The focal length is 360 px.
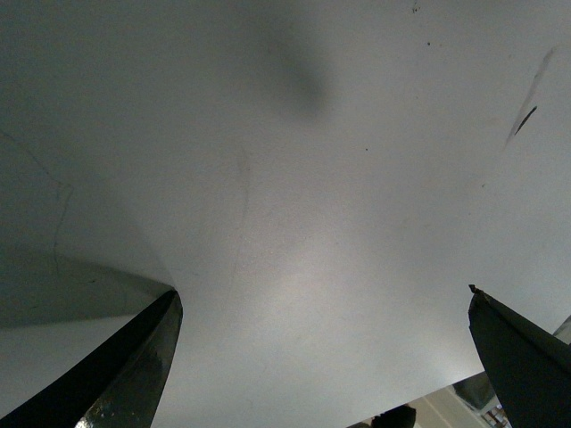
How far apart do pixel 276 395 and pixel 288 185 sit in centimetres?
11.7

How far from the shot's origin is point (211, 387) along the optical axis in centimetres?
13.6

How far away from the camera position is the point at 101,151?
2.80 inches

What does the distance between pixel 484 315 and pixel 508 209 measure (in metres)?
0.14

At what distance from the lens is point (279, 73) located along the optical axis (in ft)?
0.27

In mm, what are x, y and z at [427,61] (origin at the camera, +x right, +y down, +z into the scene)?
(43, -48, 107)

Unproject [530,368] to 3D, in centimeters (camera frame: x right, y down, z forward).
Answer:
(5.4, 3.3, 7.8)

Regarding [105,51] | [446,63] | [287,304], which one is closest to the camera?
[105,51]

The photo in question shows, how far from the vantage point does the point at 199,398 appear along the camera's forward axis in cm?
13.6

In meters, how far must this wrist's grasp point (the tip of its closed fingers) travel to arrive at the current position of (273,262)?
0.02

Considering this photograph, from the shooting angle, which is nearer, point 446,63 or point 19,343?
point 19,343

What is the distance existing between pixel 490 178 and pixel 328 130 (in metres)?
0.11

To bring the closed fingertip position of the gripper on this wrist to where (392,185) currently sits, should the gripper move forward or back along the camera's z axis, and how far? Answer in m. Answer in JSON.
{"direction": "forward", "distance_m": 0.028}

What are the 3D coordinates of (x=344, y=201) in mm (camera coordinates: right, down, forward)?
(20, -6, 120)

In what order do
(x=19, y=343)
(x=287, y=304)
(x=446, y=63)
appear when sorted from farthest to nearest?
(x=287, y=304), (x=446, y=63), (x=19, y=343)

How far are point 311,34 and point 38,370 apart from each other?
0.353ft

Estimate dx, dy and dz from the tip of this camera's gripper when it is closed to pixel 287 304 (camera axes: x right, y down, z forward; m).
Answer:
(-0.008, 0.011, 0.033)

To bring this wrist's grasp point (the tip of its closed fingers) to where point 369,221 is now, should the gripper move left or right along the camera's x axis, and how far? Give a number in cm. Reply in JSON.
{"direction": "right", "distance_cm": 2.3}

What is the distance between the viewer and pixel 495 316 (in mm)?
89

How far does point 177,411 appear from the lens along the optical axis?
0.435 feet

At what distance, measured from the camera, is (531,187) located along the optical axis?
8.18 inches

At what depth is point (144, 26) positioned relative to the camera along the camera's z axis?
0.209ft

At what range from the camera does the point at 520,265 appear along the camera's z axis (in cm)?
28.7

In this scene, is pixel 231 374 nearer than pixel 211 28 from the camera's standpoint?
No

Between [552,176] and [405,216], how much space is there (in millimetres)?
137

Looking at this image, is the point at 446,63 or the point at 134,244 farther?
the point at 446,63
